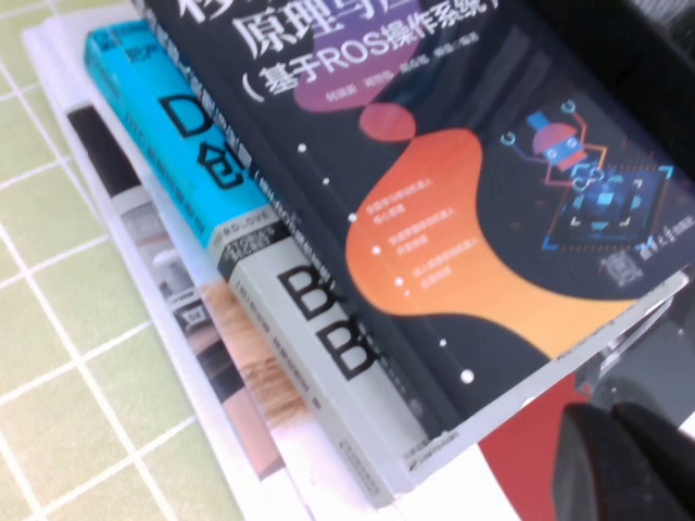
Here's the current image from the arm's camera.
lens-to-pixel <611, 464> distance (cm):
9.1
